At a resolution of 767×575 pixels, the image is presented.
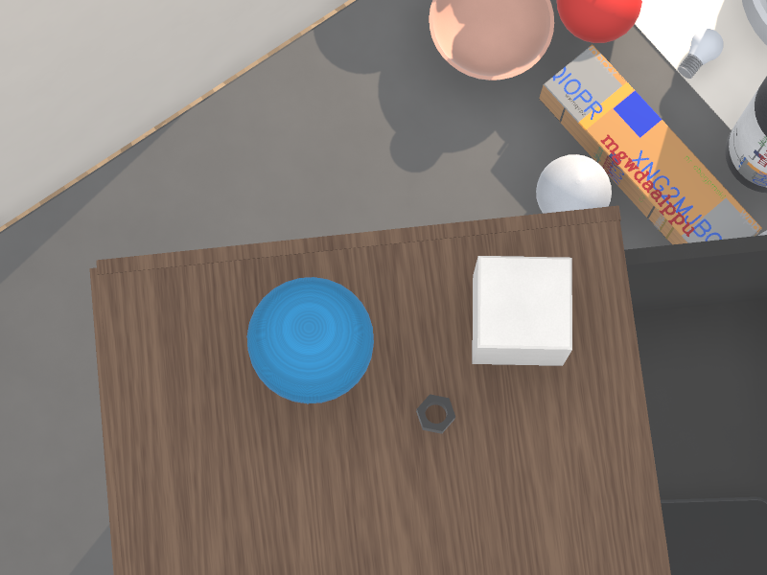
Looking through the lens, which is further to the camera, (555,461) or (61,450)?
(61,450)

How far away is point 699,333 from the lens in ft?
3.456

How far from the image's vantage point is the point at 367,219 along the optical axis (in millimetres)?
1426

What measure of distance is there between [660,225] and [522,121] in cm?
13.5

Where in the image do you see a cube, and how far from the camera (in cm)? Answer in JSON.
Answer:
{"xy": [522, 310], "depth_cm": 84.1}

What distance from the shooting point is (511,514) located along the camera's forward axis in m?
0.863

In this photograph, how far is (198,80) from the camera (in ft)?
7.653

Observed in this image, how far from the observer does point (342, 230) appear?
1424 mm

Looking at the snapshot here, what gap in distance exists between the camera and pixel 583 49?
4.788 ft

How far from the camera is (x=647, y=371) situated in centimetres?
104.8

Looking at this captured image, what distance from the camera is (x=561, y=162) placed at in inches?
54.68

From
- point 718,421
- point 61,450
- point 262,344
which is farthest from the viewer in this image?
point 61,450

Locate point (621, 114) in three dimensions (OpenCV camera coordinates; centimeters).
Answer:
(18.1, -13.2, 140.9)

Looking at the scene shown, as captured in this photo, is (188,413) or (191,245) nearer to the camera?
(188,413)

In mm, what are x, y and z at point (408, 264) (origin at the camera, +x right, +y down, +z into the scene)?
(12, -11, 889)

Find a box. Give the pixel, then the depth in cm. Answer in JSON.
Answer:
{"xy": [642, 153], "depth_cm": 140.3}

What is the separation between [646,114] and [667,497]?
454 millimetres

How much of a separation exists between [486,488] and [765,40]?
69.9 centimetres

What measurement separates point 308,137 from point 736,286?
0.509 m
